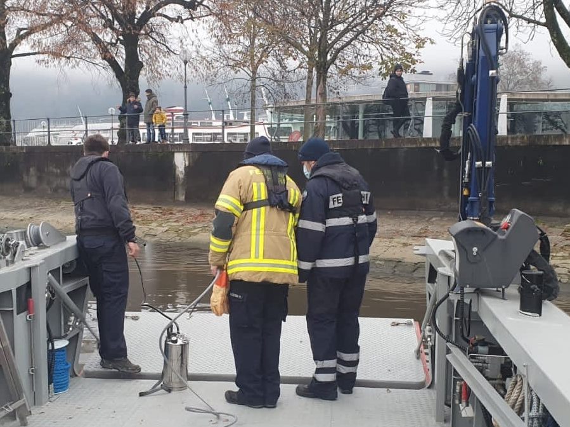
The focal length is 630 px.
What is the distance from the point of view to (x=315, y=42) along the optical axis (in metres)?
17.0

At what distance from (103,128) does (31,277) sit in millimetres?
21750

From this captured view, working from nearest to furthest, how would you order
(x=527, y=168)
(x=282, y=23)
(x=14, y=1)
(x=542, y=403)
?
(x=542, y=403), (x=527, y=168), (x=282, y=23), (x=14, y=1)

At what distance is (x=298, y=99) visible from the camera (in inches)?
880

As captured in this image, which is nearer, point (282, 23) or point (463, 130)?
point (463, 130)

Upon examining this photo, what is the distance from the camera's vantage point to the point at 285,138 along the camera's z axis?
17734mm

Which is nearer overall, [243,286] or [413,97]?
[243,286]

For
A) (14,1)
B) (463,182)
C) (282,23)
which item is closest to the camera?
(463,182)

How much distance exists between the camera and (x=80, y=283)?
4641 millimetres

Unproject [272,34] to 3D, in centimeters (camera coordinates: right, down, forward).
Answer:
(-32, -482, 1694)

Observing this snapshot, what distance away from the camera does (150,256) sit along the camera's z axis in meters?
13.5

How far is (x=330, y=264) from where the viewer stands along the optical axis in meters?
3.99

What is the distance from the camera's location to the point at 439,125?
15703mm

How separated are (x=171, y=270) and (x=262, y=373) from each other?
26.5 feet

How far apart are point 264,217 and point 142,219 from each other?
1375 cm

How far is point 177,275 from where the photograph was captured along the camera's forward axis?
445 inches

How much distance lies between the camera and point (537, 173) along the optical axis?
1395 cm

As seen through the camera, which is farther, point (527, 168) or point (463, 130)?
point (527, 168)

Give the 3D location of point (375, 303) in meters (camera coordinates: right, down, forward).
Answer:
(1.34, 1.35, 9.37)

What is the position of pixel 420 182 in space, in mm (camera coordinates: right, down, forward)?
(3268, -741, 15148)

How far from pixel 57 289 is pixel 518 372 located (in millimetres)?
3000

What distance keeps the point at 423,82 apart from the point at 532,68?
69.1 ft

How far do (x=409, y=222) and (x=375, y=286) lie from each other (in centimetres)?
426
